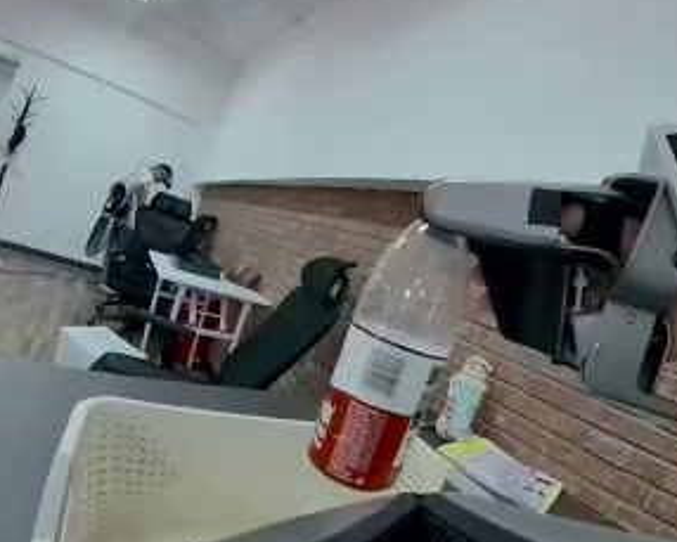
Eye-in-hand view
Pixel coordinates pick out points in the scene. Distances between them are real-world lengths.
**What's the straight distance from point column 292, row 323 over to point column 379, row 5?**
1945 mm

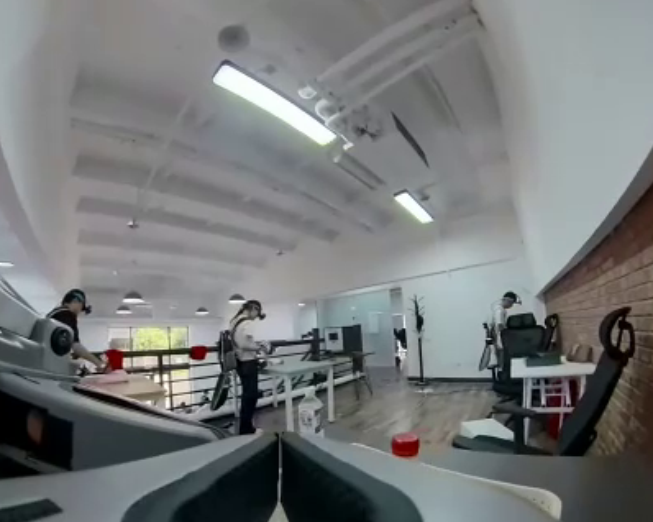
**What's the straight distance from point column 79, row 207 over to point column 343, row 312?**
6022 mm

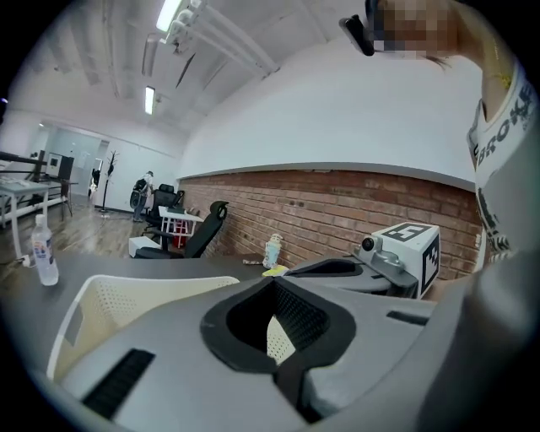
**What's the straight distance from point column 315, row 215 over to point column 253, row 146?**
788 mm

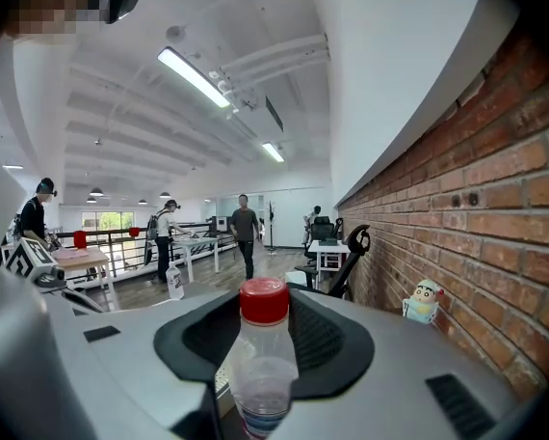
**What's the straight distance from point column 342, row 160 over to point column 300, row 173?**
3380 mm

